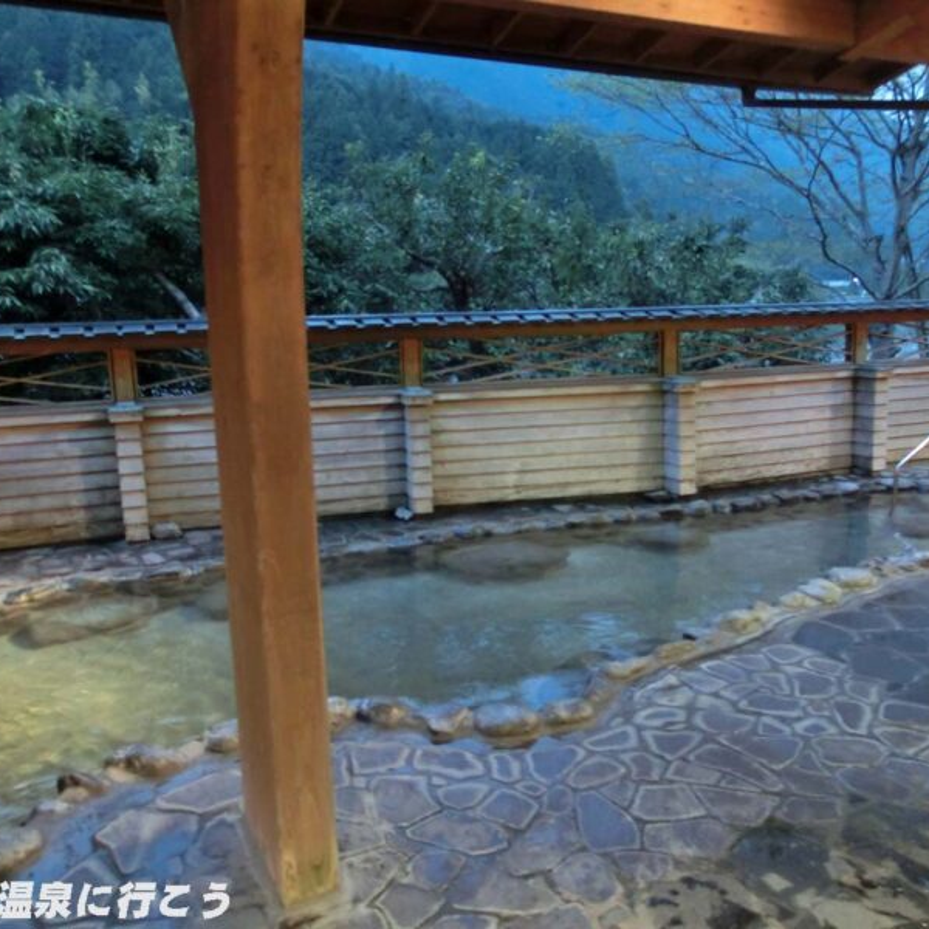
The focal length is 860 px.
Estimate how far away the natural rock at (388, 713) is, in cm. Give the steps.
Edge pixels: (357, 711), (414, 716)
Actual span ≈ 20.3 cm
Apparent span = √((414 - 357)² + (716 - 711)²) = 57 px
Depth = focal length × actual span / apparent span = 860 × 20.3 / 57 = 306.3 cm
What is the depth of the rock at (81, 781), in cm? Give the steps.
Edge pixels: (56, 783), (108, 785)
Actual span ≈ 16.8 cm
Apparent span = √((108 - 56)² + (785 - 783)²) = 52 px
Depth = focal length × actual span / apparent span = 860 × 16.8 / 52 = 277.8 cm
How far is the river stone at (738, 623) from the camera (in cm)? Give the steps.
Edge pixels: (719, 624), (761, 618)
Actual span ≈ 20.0 cm
Apparent span = √((761 - 719)² + (624 - 618)²) = 42 px
Depth = focal length × actual span / apparent span = 860 × 20.0 / 42 = 409.5 cm
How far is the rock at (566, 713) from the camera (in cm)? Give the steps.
Edge pixels: (545, 717), (595, 709)
Actual span ≈ 18.5 cm
Apparent span = √((595 - 545)² + (717 - 709)²) = 51 px
Depth = focal length × actual span / apparent span = 860 × 18.5 / 51 = 312.0 cm
